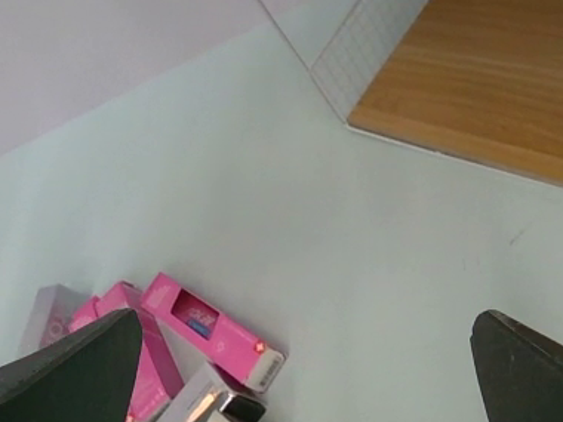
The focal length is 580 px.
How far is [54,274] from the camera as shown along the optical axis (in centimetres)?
72.1

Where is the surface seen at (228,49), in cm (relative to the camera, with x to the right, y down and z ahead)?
(-6.7, -20.6, 76.7)

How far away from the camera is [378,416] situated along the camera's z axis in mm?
407

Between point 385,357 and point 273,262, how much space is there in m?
0.152

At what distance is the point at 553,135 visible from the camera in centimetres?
43.4

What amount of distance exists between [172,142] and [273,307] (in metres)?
0.301

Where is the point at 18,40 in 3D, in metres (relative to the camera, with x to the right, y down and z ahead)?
(-0.344, -0.221, 0.788)

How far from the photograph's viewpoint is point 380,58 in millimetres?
571

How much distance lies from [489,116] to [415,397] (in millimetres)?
236

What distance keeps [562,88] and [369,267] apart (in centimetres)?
20.8

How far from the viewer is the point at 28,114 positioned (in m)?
0.904

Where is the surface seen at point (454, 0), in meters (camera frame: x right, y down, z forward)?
(0.167, -0.202, 0.566)

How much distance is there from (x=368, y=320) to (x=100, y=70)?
569 mm

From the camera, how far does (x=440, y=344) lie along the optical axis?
0.410m

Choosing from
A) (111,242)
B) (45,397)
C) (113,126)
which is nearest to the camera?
(45,397)

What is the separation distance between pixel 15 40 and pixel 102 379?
0.778 meters

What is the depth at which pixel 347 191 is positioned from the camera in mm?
532

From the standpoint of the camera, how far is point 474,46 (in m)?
0.523

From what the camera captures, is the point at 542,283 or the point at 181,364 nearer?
the point at 542,283

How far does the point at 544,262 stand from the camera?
15.73 inches

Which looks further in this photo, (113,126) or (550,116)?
(113,126)

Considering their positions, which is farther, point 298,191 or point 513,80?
point 298,191

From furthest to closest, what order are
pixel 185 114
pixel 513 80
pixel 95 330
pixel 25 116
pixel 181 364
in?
pixel 25 116
pixel 185 114
pixel 181 364
pixel 513 80
pixel 95 330
